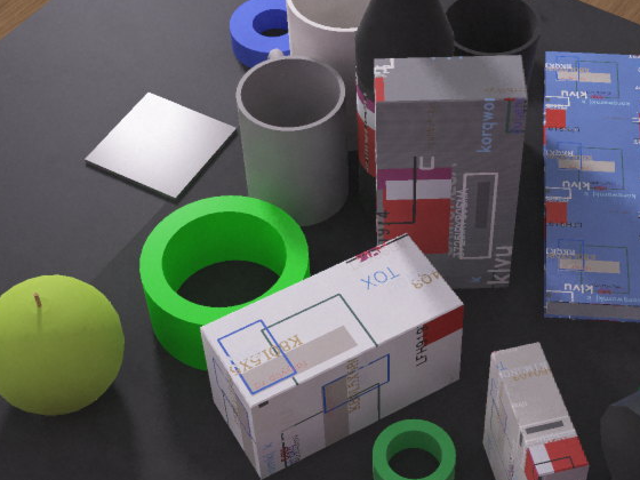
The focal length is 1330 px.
1. Please determine how far apart the spot at x=592, y=215 and the tile at x=161, y=145 are. Give it in centimetres. A rough figure will do.
30 cm
2. the spot at x=638, y=6 further from lens than the mug at x=295, y=154
Write 1 for yes and 0 for no.
1
3. Looking at this photo, what's the depth of the tile at x=161, y=145 in centimetres? A rough figure will do.
94 cm
4. Tell me the distance between the mug at x=295, y=154 and the spot at x=629, y=57. Give it in centimetres. A rough figure will do.
28 cm
5. how far away is the spot at x=486, y=9 from the camera in this shot
Give it in centimetres. A rough figure will do.
88 cm
6. I need the actual distance from the spot at x=638, y=6 to the spot at x=296, y=430, not the on-screen one. Give it in centimetres. A rough figure will do.
146 cm
7. What is the depth value of the spot at x=567, y=351 in centimetres? A rough figure will do.
81 cm
8. How far is the spot at x=486, y=9 to the spot at x=204, y=113 in centimetres? A rough figure will do.
22 cm
